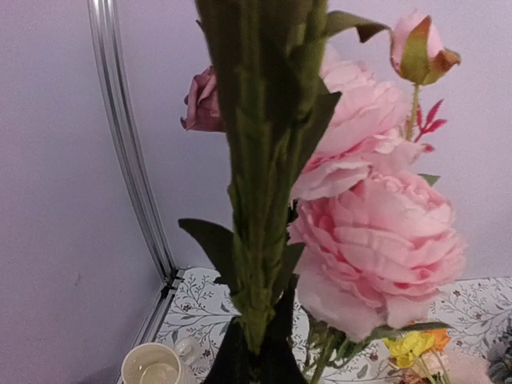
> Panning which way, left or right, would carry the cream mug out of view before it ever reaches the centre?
Right
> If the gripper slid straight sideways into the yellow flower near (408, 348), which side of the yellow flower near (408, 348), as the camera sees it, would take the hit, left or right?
Left
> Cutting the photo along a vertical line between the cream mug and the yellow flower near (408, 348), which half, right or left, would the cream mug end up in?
Left
